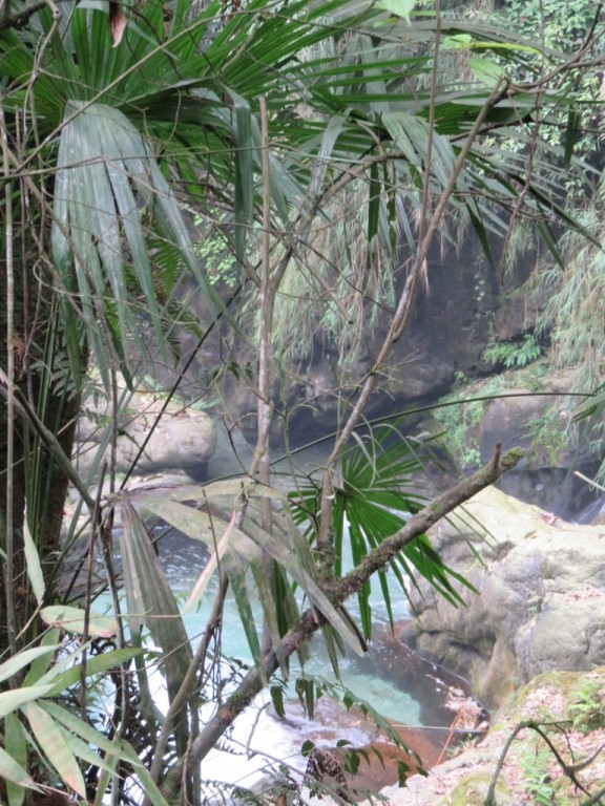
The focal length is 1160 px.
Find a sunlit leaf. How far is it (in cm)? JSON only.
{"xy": [55, 746], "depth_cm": 210.7}
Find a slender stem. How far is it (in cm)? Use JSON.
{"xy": [343, 593], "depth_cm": 266.3}
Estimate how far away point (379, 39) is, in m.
3.28
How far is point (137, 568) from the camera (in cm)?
255.6
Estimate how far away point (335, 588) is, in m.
2.66
